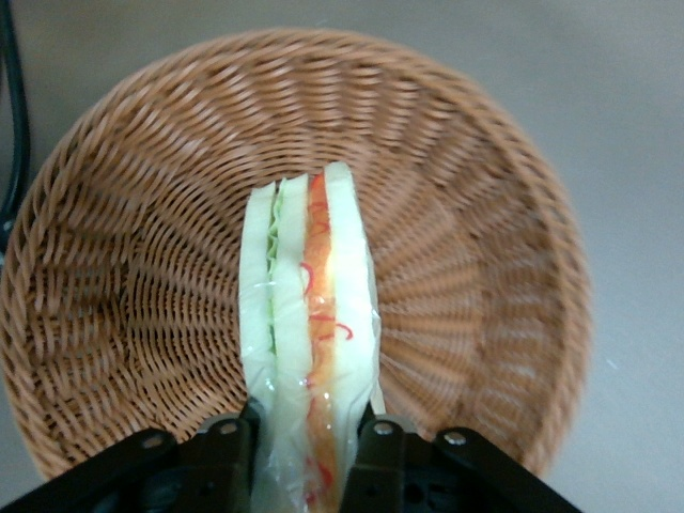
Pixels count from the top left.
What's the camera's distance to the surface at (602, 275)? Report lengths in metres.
About 0.267 metres from the camera.
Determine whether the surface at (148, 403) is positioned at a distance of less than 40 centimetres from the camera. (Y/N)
Y
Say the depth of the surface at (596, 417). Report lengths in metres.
Roughly 0.272 metres from the viewpoint.
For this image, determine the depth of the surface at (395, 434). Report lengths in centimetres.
The camera is 11.3 centimetres from the surface at (395, 434).
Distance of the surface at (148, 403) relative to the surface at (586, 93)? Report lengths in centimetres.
They're about 33.1 centimetres apart.
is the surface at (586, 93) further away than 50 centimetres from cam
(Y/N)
N
